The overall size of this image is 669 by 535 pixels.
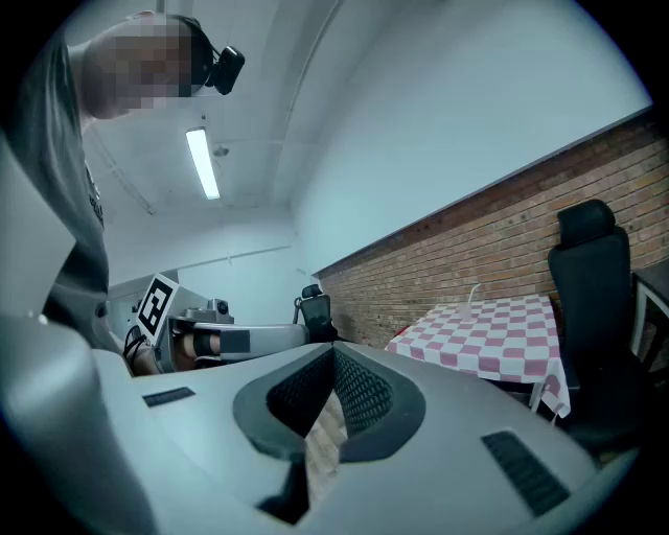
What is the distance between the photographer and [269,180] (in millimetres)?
2588

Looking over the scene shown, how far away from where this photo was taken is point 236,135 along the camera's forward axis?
56.17 inches

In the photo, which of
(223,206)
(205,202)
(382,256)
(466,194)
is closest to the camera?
(466,194)

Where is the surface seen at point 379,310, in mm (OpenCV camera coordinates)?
(540, 544, 1786)

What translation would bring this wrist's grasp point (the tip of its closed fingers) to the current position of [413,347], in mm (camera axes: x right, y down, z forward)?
(412, 370, 598)

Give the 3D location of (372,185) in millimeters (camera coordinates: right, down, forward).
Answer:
(347, -720, 1320)

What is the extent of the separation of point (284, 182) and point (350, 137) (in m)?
1.723

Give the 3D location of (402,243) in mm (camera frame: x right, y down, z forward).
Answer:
(621, -190, 1353)

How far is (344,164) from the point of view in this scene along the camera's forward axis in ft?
5.153

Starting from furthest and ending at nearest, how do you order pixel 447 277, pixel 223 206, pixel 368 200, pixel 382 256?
1. pixel 223 206
2. pixel 382 256
3. pixel 368 200
4. pixel 447 277

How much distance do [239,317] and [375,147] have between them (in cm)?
317.7

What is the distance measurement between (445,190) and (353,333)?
91.08 inches

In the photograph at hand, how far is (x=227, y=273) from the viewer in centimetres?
262.9

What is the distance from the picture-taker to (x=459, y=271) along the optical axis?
95.1 centimetres

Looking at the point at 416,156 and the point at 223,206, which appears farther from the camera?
the point at 223,206

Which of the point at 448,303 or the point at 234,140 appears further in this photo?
the point at 234,140

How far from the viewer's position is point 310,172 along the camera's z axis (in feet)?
7.361

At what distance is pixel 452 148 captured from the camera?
2.246 feet

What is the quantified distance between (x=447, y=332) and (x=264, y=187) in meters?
3.385

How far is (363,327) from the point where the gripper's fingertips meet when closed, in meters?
2.267

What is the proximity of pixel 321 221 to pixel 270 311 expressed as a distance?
1.919 m

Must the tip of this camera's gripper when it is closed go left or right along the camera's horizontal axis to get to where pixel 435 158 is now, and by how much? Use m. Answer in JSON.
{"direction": "right", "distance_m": 0.653}

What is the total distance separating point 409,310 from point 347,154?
5.686 ft

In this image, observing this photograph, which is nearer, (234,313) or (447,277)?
(447,277)

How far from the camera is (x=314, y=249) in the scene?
2778 millimetres

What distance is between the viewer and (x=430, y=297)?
1.195 m

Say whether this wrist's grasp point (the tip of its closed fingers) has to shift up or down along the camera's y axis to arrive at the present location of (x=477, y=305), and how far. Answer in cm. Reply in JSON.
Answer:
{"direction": "down", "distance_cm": 21.5}
